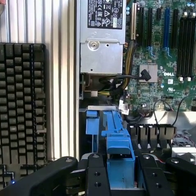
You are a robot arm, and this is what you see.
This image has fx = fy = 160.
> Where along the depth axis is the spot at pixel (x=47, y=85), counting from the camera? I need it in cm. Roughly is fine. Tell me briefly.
Close to 40 centimetres.
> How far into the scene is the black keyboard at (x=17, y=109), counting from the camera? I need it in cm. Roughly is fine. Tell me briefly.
About 38 centimetres from the camera.
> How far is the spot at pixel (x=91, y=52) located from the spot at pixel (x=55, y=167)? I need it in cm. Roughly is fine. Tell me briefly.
Approximately 18 centimetres.
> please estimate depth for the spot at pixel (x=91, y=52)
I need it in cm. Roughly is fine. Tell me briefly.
24 centimetres from the camera.
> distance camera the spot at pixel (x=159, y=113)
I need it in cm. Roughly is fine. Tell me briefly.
42 centimetres.
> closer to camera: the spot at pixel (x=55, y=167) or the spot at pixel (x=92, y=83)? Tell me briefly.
Going with the spot at pixel (x=55, y=167).
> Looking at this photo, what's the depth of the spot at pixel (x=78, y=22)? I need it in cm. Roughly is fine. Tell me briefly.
Roughly 23 centimetres from the viewpoint.
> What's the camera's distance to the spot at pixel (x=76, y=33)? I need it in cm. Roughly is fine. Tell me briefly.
23 centimetres.
